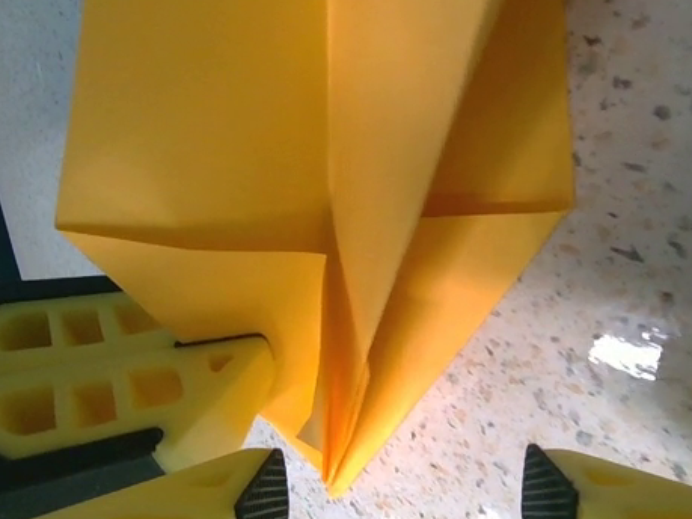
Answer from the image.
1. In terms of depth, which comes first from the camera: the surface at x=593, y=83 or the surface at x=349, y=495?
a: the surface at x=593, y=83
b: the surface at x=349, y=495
a
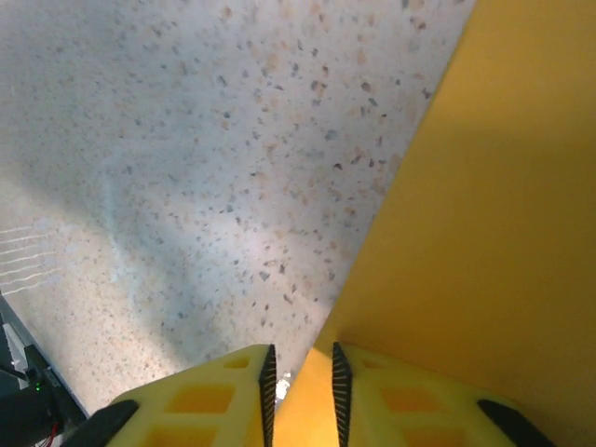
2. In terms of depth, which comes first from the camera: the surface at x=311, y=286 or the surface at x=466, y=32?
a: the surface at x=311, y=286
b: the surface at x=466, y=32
b
